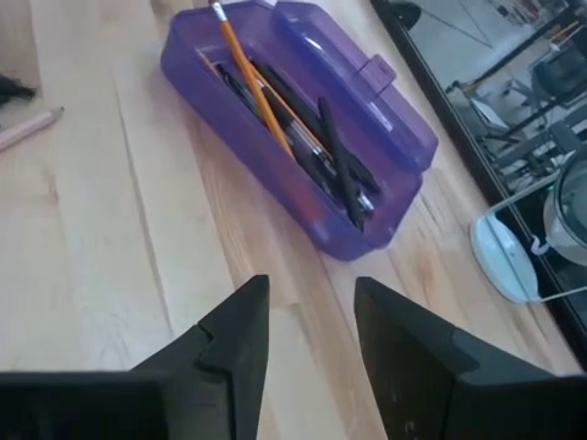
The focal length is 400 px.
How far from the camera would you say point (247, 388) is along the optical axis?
0.07m

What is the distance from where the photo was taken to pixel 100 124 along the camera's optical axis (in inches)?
9.28

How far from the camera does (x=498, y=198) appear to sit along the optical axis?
518 millimetres

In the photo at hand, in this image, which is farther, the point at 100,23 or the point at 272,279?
the point at 100,23

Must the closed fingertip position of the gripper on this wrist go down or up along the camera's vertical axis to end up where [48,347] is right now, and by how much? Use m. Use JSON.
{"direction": "down", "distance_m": 0.036}

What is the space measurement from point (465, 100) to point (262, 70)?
3522 mm

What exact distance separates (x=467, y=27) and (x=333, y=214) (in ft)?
14.17

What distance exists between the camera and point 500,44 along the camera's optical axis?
371.7 centimetres

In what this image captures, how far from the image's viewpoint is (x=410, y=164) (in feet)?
1.22

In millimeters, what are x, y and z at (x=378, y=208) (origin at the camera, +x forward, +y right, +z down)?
(355, 75, -10)

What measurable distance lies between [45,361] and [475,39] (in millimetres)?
4398

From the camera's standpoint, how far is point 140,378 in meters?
0.04

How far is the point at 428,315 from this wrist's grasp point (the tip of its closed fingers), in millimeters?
35

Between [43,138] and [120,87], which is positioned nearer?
[43,138]

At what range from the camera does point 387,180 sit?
0.38 metres

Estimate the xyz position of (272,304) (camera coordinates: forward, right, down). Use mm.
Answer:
(246, -14, 53)

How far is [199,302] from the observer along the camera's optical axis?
0.22m

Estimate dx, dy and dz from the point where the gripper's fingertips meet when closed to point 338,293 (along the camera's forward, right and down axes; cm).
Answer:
(17.5, 2.6, 3.3)

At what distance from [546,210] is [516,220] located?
3.60 inches

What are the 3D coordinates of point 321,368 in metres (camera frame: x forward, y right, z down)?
(0.245, 0.017, 0.092)

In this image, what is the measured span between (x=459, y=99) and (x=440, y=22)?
3.212 ft

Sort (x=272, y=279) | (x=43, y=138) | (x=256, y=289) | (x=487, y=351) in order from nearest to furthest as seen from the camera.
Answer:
1. (x=487, y=351)
2. (x=256, y=289)
3. (x=43, y=138)
4. (x=272, y=279)

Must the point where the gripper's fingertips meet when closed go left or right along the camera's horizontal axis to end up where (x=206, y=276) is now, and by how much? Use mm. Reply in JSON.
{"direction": "left", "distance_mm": 57}

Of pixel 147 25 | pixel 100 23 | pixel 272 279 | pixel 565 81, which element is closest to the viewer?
pixel 272 279

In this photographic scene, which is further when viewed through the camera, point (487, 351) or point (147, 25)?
point (147, 25)

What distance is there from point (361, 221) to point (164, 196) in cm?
16.2

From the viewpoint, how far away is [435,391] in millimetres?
65
